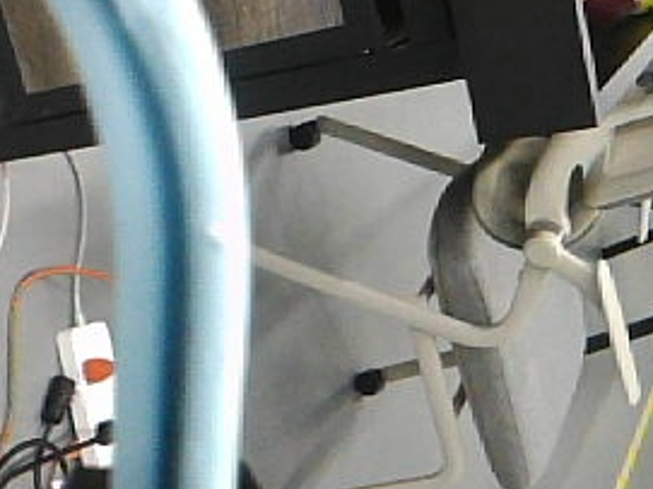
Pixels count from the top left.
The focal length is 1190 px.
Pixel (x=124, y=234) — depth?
0.08 metres.
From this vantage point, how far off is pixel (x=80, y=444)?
1.61 metres.
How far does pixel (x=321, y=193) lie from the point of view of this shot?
2.47 metres.
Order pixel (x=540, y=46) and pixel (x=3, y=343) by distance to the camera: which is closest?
Pixel (x=540, y=46).
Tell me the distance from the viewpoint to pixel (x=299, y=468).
2.26 metres.
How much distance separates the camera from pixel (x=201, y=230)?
0.08 metres.
